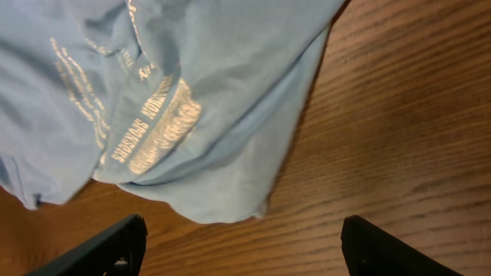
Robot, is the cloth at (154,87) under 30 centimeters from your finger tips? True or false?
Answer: True.
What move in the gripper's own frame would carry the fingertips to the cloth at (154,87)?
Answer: 7.5 centimeters left; 2.3 centimeters up; 13.4 centimeters forward.
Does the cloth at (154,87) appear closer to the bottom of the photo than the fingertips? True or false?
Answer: False.
